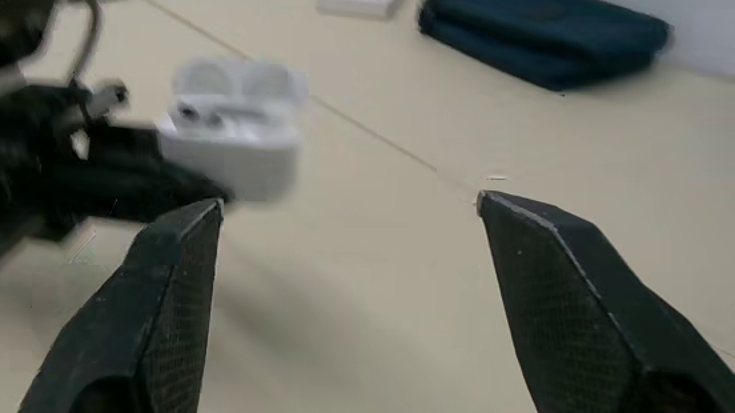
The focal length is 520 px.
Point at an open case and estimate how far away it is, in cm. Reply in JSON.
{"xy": [232, 137], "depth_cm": 18.7}
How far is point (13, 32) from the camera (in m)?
0.19
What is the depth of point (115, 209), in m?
0.20
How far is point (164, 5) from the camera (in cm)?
71.2
